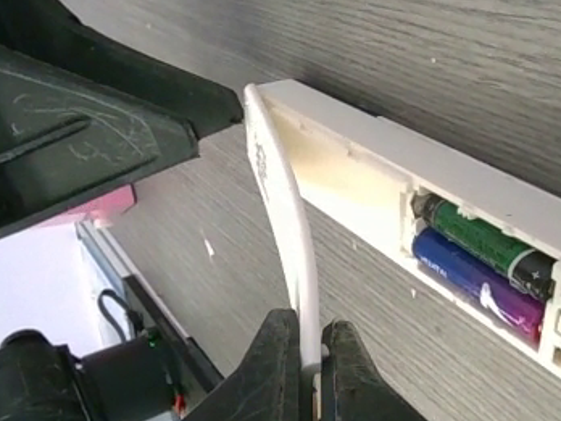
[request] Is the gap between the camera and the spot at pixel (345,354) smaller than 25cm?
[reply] Yes.
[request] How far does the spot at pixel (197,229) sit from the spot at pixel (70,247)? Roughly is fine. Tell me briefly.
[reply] About 44cm apart.
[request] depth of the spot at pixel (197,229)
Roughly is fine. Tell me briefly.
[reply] Maybe 42cm.
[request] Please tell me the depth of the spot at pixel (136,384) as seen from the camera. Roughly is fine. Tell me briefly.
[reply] 51cm or so.
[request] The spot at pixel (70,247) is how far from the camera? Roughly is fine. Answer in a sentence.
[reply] The depth is 81cm.
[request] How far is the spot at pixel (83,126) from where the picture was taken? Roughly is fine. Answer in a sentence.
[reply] That's 23cm.
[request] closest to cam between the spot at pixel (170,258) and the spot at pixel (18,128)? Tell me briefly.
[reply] The spot at pixel (18,128).
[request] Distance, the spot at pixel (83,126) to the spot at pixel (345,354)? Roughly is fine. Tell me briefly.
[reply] Around 15cm, point to point.
